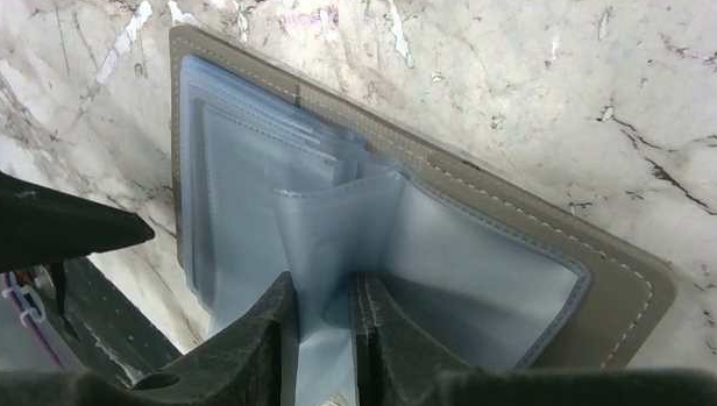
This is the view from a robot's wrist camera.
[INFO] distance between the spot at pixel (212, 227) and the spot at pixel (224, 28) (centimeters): 6.6
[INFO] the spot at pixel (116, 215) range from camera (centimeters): 16.3
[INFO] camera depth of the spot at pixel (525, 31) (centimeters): 10.1
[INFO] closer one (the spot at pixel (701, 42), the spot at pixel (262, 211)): spot at pixel (701, 42)
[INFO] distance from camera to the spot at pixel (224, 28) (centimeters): 15.8
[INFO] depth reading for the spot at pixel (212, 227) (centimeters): 17.5
